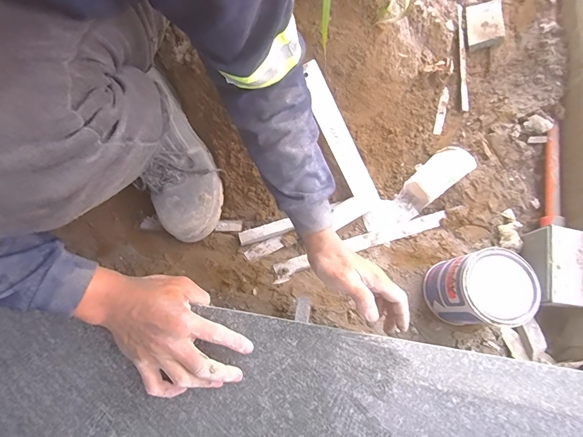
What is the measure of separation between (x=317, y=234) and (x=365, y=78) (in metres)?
0.304

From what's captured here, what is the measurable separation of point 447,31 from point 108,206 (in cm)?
74.8

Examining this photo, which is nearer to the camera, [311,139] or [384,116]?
[311,139]

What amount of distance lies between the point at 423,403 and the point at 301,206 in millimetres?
264

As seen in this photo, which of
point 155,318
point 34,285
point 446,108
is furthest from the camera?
point 446,108

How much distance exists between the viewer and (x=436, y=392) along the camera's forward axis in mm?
385

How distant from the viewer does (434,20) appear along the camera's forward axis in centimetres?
65.9

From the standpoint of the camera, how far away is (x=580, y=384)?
38.8cm

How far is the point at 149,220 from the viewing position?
610mm

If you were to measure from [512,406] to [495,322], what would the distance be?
9.3 cm

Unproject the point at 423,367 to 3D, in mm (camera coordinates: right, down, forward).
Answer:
(154, 174, 391)

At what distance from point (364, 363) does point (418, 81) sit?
1.787 ft

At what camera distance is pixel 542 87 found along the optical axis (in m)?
0.636

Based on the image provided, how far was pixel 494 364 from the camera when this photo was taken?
39.3 centimetres

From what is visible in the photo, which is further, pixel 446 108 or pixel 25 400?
pixel 446 108

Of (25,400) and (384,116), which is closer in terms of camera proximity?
(25,400)

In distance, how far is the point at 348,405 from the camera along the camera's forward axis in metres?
0.381

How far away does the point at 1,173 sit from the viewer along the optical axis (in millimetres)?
153

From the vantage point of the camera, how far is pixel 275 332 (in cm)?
39.9

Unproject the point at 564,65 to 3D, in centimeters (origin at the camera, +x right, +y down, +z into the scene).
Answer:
(51.1, -28.6, 62.7)

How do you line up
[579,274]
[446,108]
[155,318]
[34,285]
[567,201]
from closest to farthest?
[34,285] < [155,318] < [579,274] < [567,201] < [446,108]

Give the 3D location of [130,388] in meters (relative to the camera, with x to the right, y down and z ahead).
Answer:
(-0.183, 0.194, 0.382)

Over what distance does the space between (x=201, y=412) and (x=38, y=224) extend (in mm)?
286
